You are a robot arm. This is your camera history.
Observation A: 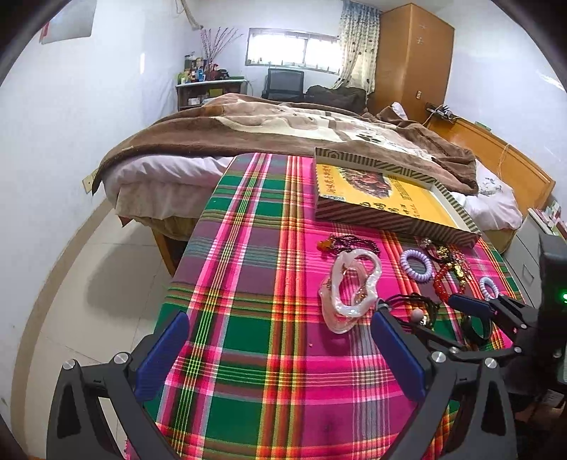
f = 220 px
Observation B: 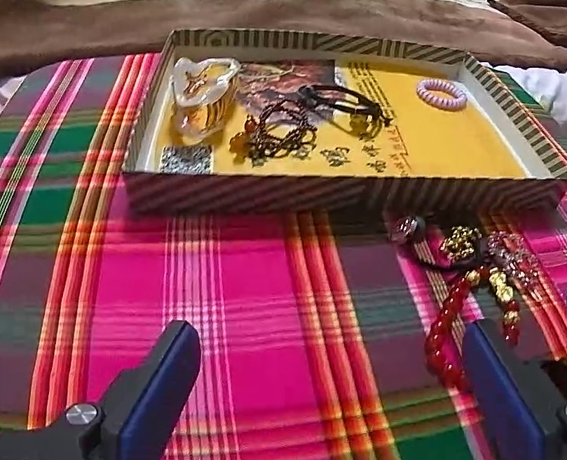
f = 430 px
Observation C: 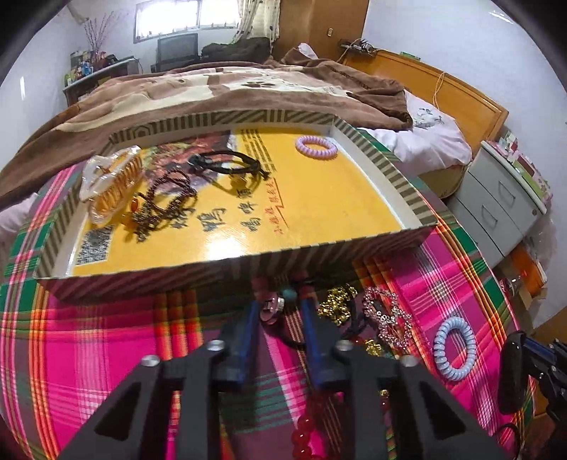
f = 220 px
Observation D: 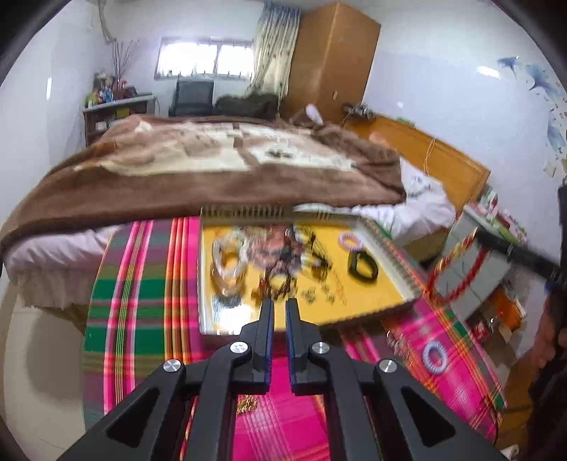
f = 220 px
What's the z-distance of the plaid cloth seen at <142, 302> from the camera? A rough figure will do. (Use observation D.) Around 9 inches.
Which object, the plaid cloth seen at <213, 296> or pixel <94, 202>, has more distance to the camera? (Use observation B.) Pixel <94, 202> is further away.
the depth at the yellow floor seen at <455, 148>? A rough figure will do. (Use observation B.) Estimated at 14 inches.
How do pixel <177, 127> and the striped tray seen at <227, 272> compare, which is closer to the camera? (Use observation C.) I'd say the striped tray seen at <227, 272>.
